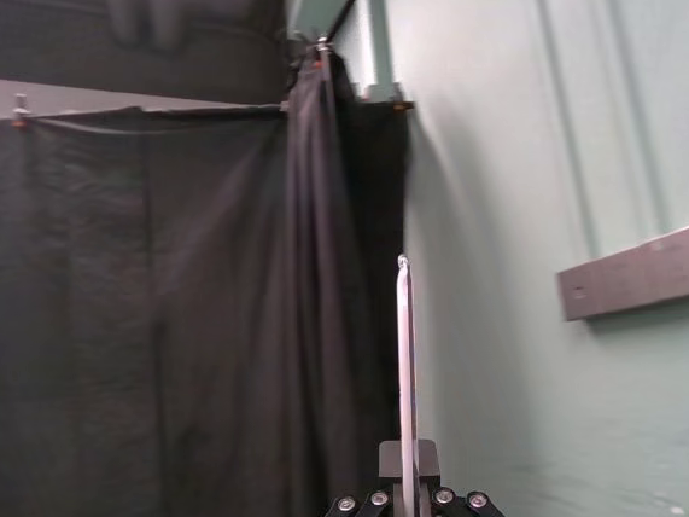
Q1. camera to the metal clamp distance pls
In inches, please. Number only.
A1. 47

